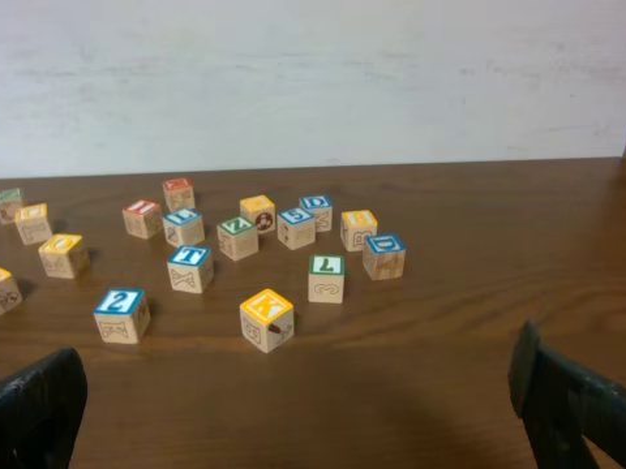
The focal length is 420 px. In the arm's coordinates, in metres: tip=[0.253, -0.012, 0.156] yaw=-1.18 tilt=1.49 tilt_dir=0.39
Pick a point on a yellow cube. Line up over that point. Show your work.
Yellow cube: at (65, 258)
Spot straight below the gripper: below the image
Error right in the image ≈ -0.216 m
Error up in the image ≈ 0.258 m
Image right, in the arm's axes = (cos(yaw), sin(yaw)) = (cos(-1.18), sin(-1.18)) = (0.381, -0.925)
Image up, in the arm's axes = (-sin(yaw), cos(yaw)) = (0.925, 0.381)
Move = error right × image right + error up × image up = -0.216 × (0.381, -0.925) + 0.258 × (0.925, 0.381) = (0.156, 0.298) m
New position = tip + move = (0.253, -0.012) + (0.156, 0.298) = (0.409, 0.286) m
Distance to move = √(0.156² + 0.298²) = 0.336 m
Lined up before moving (within 0.02 m)? 0.336 ≥ 0.02, so no
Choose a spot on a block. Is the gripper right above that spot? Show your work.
Block: at (268, 326)
Spot straight below the gripper: below the image
Error right in the image ≈ -0.025 m
Error up in the image ≈ 0.166 m
Image right, in the arm's axes = (cos(yaw), sin(yaw)) = (cos(-1.18), sin(-1.18)) = (0.381, -0.925)
Image up, in the arm's axes = (-sin(yaw), cos(yaw)) = (0.925, 0.381)
Move = error right × image right + error up × image up = -0.025 × (0.381, -0.925) + 0.166 × (0.925, 0.381) = (0.144, 0.086) m
New position = tip + move = (0.253, -0.012) + (0.144, 0.086) = (0.397, 0.074) m
Distance to move = √(0.144² + 0.086²) = 0.168 m
Lined up (within 0.02 m)? 0.168 ≥ 0.02, so no
